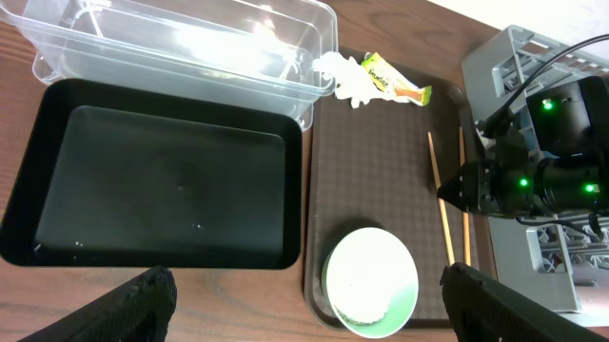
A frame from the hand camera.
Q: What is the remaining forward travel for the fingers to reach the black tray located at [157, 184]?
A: Looks like 0.235 m.
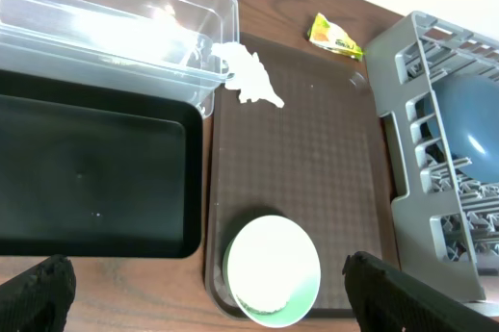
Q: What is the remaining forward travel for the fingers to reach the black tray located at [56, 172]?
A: Looks like 0.235 m.
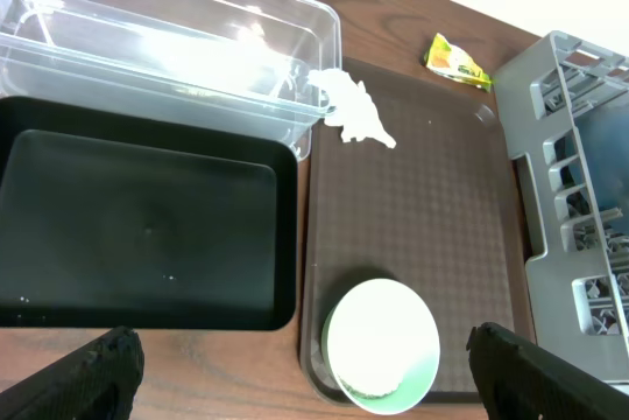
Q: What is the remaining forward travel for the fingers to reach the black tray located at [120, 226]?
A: Looks like 0.235 m.
